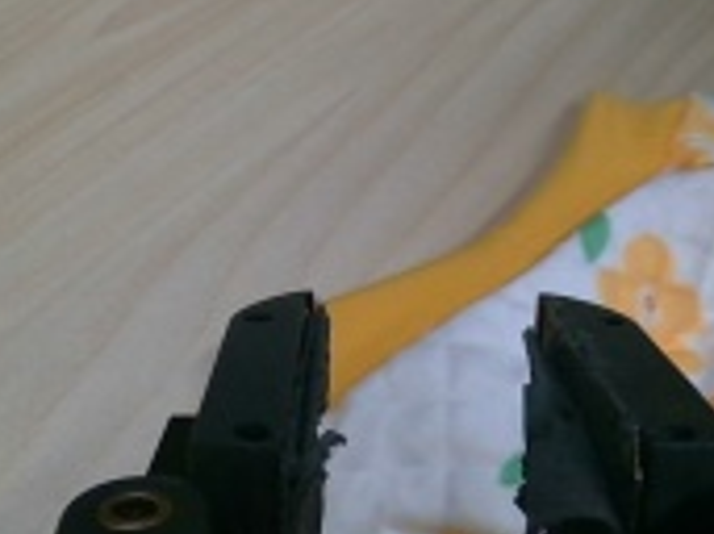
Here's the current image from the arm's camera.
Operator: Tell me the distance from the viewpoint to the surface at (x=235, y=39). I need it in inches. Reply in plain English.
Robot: The camera sees the surface at (x=235, y=39) at a depth of 9 in.
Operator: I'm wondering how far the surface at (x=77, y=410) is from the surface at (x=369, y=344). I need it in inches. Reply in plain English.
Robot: The surface at (x=77, y=410) lies at a distance from the surface at (x=369, y=344) of about 2 in.
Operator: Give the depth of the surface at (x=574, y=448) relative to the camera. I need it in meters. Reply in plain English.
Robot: The camera sees the surface at (x=574, y=448) at a depth of 0.08 m.
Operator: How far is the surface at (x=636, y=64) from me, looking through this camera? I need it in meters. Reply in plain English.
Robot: From the viewpoint of this photo, the surface at (x=636, y=64) is 0.23 m away.
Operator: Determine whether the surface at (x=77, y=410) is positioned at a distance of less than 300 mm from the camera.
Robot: yes
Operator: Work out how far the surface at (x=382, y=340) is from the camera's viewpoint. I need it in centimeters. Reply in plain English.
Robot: From the lens, the surface at (x=382, y=340) is about 17 cm away.
